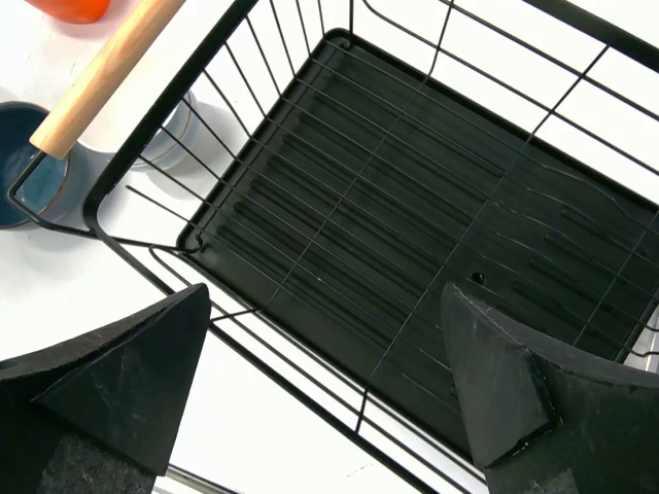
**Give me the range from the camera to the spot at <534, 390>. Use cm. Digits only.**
7.9

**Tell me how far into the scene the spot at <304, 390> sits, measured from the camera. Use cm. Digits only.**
41.8

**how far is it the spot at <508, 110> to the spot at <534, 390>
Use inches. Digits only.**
16.1

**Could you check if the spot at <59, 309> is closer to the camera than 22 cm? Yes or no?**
no

